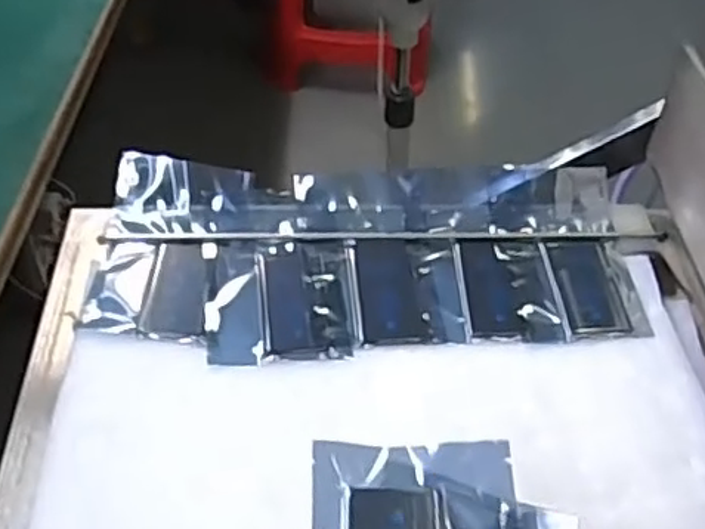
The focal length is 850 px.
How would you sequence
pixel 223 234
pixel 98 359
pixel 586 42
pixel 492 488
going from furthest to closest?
pixel 586 42 > pixel 223 234 > pixel 98 359 > pixel 492 488

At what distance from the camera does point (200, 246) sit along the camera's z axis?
60.1cm

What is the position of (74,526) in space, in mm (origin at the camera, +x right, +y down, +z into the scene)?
(-149, 141, 458)

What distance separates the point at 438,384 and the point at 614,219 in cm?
21.1

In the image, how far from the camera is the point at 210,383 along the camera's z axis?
1.743 feet

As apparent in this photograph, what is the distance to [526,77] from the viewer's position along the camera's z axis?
2472mm

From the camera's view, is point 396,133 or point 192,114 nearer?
point 396,133

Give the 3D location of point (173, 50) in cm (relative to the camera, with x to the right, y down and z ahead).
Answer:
(-41.6, -49.8, 198.5)

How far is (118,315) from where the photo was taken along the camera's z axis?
56.5cm

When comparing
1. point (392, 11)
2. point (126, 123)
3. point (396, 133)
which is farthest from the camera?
point (126, 123)

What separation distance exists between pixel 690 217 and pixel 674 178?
37 millimetres

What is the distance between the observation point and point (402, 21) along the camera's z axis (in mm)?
1135

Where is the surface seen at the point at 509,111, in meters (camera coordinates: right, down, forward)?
(0.468, -0.457, 2.521)

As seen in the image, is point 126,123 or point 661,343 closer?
point 661,343

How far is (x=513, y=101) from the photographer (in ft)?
8.21

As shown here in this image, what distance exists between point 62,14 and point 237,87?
119.5 cm

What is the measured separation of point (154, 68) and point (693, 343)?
1.66 meters

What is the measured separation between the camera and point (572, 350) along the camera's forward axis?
0.56m

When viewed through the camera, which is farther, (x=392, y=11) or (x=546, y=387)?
(x=392, y=11)

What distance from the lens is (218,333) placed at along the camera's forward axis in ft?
1.84

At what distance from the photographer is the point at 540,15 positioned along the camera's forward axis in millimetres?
2369

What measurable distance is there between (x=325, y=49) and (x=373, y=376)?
1462 mm

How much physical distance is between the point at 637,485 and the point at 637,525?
0.03 meters
